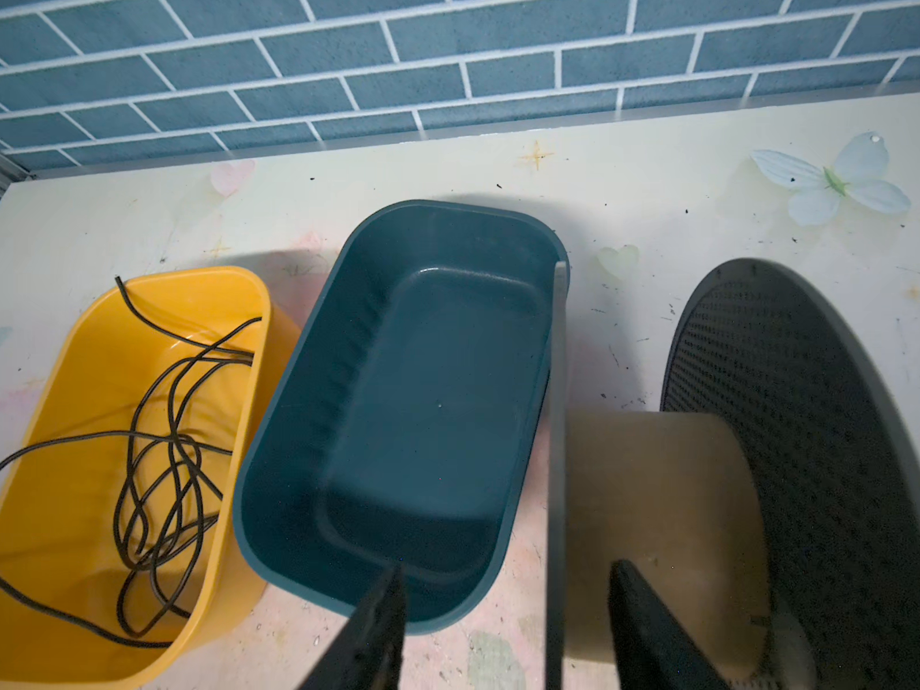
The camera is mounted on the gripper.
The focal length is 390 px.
[request] A hand reaching in from which edge of the photo is less likely to knock the grey perforated spool, right or left?
[reply] left
[request] Which way should the camera pan to push the yellow tray seen at (49, 547) out of the frame as quickly as possible: right or left?
[reply] right
